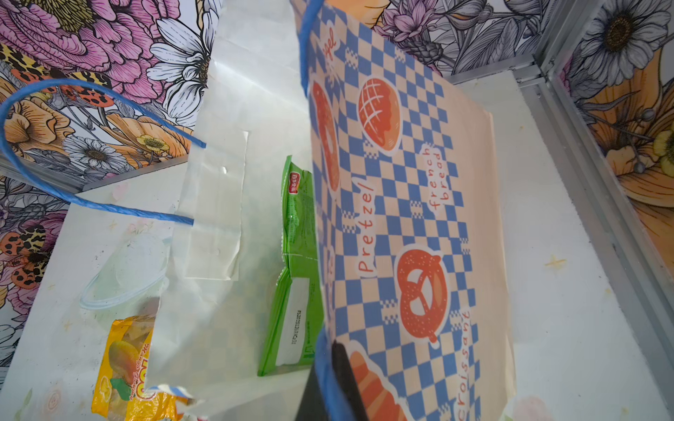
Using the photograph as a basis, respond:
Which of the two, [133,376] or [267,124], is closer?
[267,124]

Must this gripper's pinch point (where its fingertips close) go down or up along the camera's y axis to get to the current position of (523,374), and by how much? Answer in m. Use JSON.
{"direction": "down", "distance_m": 0.116}

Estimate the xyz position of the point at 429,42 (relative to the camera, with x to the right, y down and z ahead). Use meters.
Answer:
(0.172, -0.293, 0.408)

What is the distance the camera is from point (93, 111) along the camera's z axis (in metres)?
0.490

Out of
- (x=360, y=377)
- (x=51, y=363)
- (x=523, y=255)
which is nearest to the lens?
(x=360, y=377)

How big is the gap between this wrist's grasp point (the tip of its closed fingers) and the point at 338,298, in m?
0.024

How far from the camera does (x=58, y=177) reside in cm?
66.4

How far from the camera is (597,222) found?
0.316m

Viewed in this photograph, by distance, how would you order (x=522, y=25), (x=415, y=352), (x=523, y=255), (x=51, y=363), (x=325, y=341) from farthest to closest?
(x=51, y=363) → (x=522, y=25) → (x=523, y=255) → (x=415, y=352) → (x=325, y=341)

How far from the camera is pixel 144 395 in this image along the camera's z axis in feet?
1.098

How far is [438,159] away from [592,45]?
1.363 ft

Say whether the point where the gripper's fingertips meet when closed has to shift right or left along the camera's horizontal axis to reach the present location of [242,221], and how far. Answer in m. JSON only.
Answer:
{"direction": "left", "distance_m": 0.093}

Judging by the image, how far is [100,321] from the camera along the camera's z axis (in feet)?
1.615

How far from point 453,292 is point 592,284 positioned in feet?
0.843

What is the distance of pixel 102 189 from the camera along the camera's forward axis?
2.116 ft

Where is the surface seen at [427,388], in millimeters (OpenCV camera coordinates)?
(57, 91, 138)

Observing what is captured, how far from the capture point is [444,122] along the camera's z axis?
20.2 centimetres

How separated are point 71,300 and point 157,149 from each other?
37.7cm

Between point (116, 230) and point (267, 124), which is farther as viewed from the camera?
point (116, 230)

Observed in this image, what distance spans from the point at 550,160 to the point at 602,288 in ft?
0.562

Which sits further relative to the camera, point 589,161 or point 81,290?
point 81,290

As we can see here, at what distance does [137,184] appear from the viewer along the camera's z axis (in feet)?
1.995

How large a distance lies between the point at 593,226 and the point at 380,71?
36.1cm

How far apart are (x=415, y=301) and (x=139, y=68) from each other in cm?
56.1

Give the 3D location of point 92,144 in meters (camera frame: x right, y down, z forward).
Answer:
(-0.577, -0.180, 0.572)

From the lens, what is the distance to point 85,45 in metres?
0.379

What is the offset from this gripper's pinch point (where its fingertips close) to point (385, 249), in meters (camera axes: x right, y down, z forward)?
(0.034, -0.035, 0.048)
